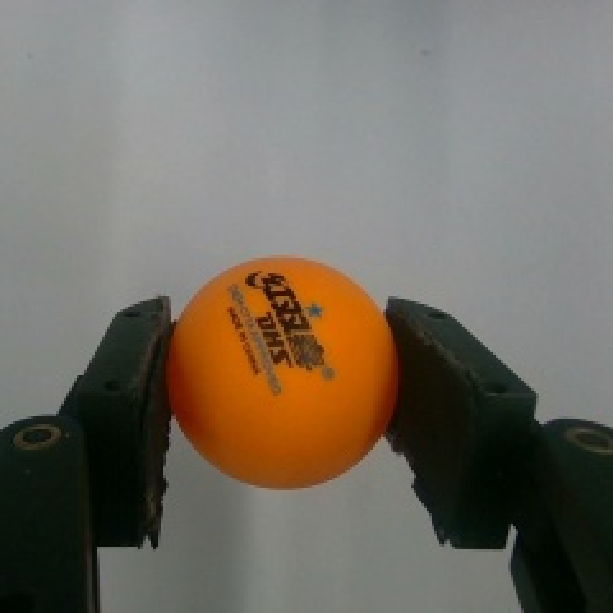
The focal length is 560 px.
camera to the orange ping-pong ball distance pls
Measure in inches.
2.7 inches.

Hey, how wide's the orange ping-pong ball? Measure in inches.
1.3 inches.

